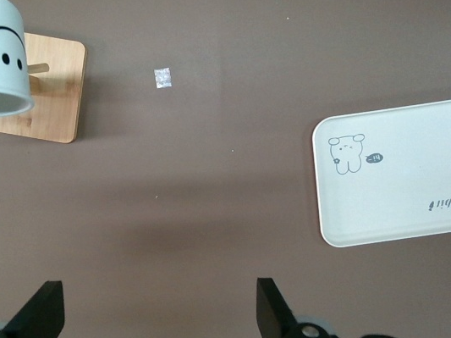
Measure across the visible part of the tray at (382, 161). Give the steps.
Real size ≈ 22.1 cm
Edge pixels: (378, 111), (395, 239)
Size in pixels = sqrt((395 - 378)^2 + (239 - 111)^2) = 129 px
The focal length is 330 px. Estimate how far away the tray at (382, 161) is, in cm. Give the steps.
Depth = focal length * real size / size in pixels = 330 * 22.1 / 129 = 56.5 cm
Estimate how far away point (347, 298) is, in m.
0.569
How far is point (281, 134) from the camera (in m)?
0.534
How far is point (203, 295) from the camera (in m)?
0.568
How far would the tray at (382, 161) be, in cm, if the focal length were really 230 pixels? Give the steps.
Depth = focal length * real size / size in pixels = 230 * 22.1 / 129 = 39.4 cm
